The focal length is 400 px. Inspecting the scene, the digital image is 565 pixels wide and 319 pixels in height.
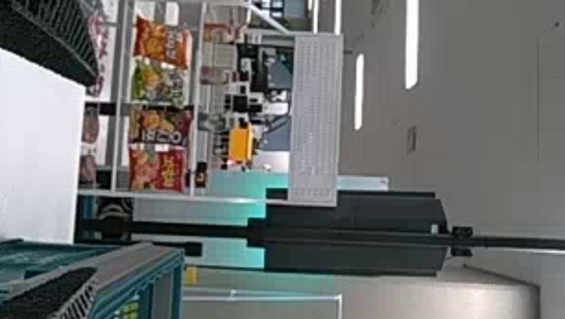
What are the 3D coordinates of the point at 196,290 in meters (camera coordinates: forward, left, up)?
(2.183, 0.483, -0.735)

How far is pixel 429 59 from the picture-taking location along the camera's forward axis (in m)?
4.217

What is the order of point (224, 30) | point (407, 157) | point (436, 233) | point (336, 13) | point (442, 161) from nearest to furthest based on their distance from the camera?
point (436, 233)
point (224, 30)
point (442, 161)
point (407, 157)
point (336, 13)

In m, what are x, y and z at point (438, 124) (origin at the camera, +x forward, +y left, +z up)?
(3.794, -1.423, 0.319)

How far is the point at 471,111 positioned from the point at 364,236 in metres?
2.224

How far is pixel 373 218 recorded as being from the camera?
1581 millimetres

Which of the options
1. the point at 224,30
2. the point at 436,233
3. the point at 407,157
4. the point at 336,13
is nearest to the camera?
the point at 436,233

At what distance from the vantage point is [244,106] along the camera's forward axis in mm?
4605

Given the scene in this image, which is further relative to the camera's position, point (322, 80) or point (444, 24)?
point (444, 24)

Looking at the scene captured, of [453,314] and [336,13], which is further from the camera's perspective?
[336,13]

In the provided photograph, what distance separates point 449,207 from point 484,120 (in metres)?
0.752

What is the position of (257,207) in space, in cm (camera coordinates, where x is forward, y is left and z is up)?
(227.1, 14.6, -27.5)

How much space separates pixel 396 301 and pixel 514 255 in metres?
0.870

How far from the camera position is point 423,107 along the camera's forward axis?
4167 millimetres

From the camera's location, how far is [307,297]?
219.7cm

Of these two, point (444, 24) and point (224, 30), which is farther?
point (444, 24)

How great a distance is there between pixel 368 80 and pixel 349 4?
1428 millimetres

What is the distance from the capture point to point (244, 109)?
14.978 feet

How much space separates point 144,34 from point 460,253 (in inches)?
57.09

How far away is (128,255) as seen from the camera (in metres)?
0.407

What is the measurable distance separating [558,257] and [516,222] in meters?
0.417

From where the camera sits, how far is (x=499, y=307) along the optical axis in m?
2.258

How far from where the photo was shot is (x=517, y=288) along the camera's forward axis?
89.73 inches
